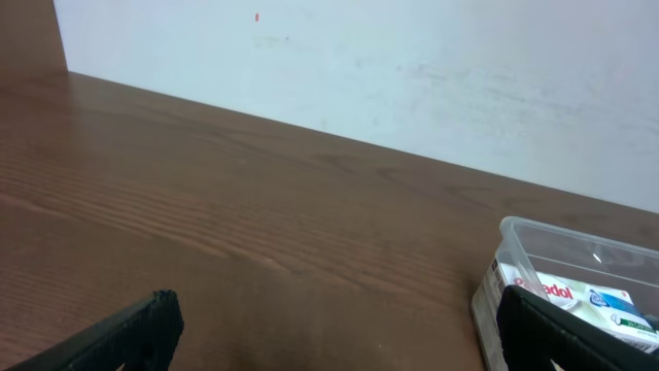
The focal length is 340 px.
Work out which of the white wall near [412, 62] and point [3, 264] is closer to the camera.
Point [3, 264]
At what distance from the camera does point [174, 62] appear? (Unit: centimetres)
About 57.0 cm
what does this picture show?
a mostly bare brown wood-grain surface against a white wall, with a clear plastic container holding small packages on the right and two black gripper fingers at the bottom edge.
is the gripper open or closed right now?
open
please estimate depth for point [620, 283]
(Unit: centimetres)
About 30.7 cm
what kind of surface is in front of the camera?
a brown wood-grain surface
